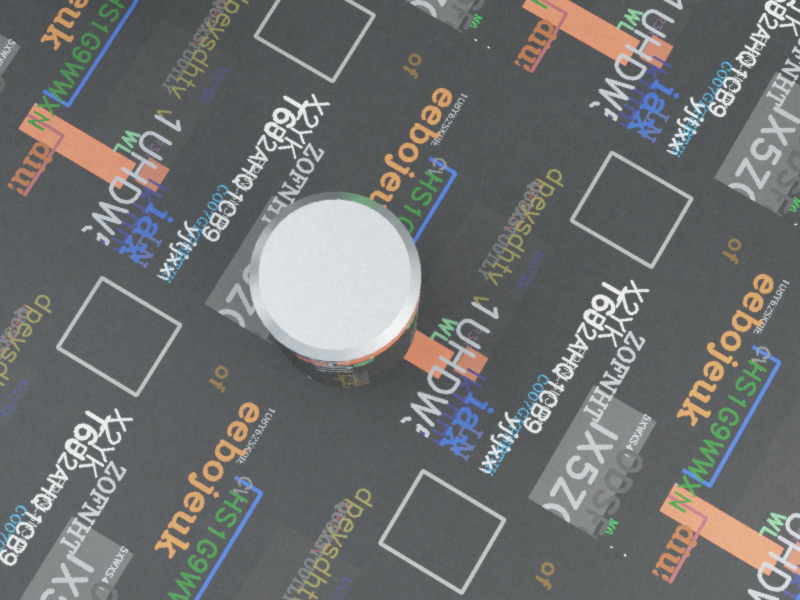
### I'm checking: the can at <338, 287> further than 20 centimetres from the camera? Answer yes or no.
yes

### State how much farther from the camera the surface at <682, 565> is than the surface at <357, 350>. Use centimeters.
10.7

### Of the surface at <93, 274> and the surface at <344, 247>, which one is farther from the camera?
surface at <93, 274>

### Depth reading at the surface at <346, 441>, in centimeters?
69.0

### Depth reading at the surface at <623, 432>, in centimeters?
69.1

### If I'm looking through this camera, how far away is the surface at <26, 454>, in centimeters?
68.9

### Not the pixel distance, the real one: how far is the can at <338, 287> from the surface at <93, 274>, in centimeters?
17.2

